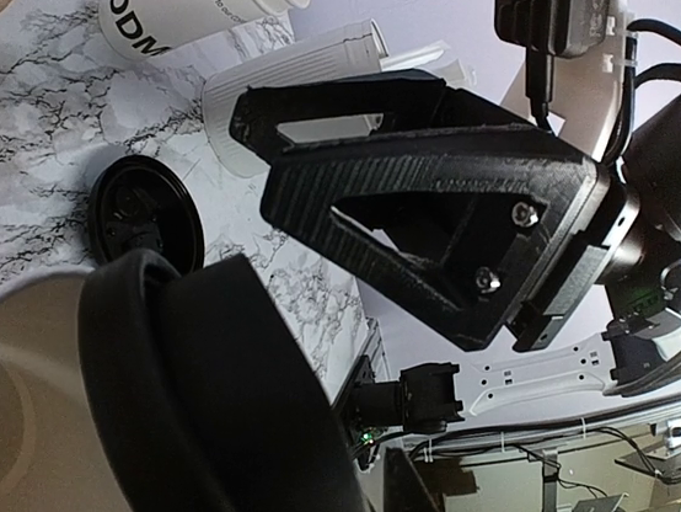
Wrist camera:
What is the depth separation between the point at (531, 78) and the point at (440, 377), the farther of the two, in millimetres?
Around 362 millimeters, I think.
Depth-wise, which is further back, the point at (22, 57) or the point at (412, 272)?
The point at (22, 57) is further away.
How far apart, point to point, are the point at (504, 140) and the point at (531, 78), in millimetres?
approx 50 millimeters
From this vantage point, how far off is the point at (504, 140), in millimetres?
Depth: 94 millimeters.
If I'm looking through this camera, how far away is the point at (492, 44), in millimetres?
It's 581 millimeters away.
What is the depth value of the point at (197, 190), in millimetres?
I'd say 305 millimeters.
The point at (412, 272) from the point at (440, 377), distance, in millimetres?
approx 420 millimeters
